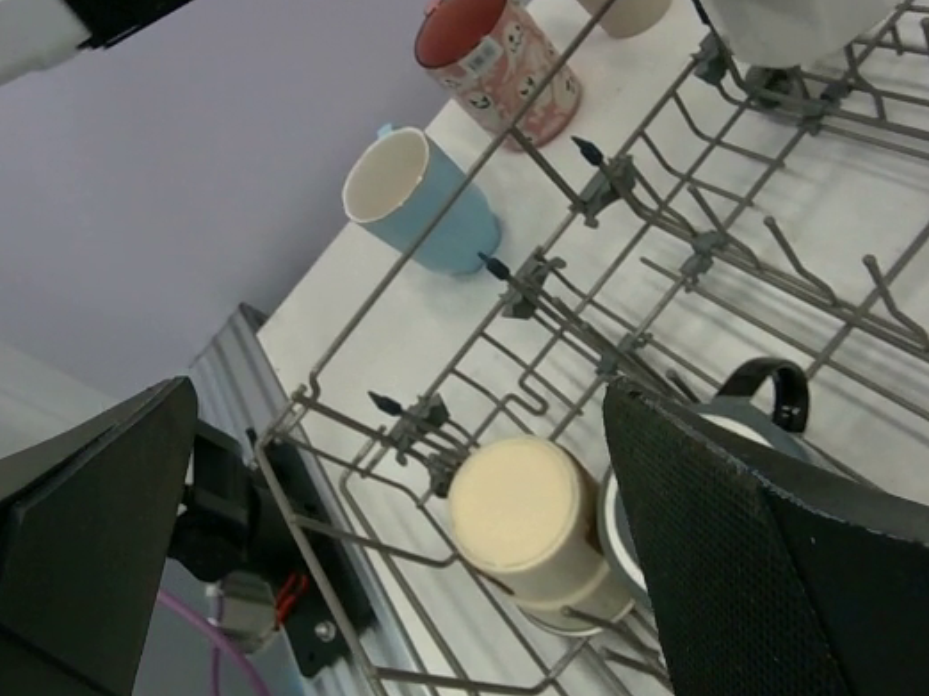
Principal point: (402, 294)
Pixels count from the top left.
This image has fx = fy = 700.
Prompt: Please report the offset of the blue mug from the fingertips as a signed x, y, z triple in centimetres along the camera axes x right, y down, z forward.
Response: (1.1, -8.0, 33.7)

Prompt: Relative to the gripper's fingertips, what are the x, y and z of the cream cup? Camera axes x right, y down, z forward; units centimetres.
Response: (5.6, 7.8, 14.6)

